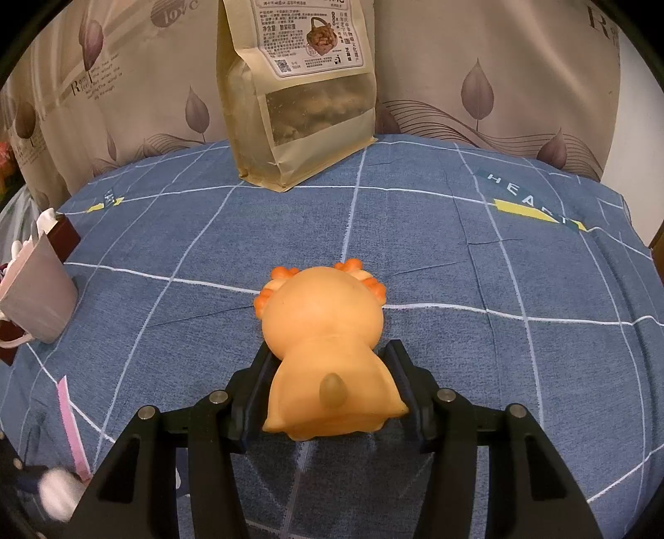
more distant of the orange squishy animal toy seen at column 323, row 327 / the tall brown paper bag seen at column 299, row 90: tall brown paper bag
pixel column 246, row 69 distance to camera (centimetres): 14.3
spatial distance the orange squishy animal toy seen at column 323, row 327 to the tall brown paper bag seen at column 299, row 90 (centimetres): 20.3
